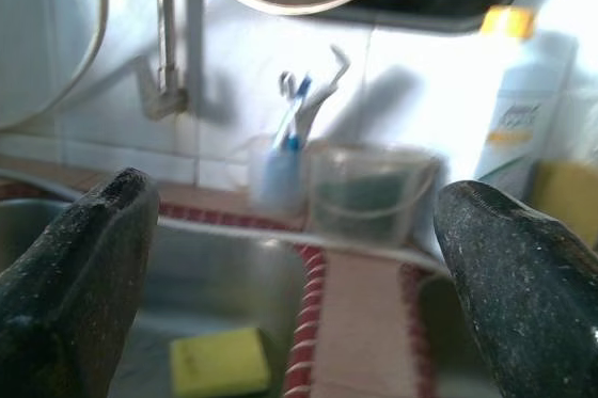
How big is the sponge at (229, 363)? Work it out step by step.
Physical span ≈ 9.7 cm
Edge pixels: (172, 373), (266, 358)
Apparent span = √((266 - 172)² + (373 - 358)²) = 95 px
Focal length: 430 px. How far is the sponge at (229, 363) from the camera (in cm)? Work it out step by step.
Depth = focal length × physical span / apparent span = 430 × 9.7 / 95 = 43.9 cm
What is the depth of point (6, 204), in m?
0.49
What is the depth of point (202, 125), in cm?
52.5
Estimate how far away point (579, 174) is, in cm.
41.7
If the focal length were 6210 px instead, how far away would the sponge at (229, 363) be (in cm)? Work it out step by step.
Depth = focal length × physical span / apparent span = 6210 × 9.7 / 95 = 634.1 cm
